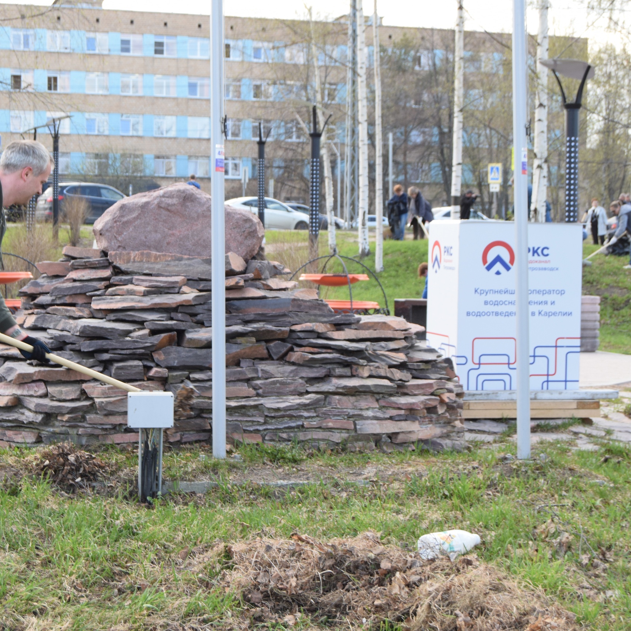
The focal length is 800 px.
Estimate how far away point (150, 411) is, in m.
3.988
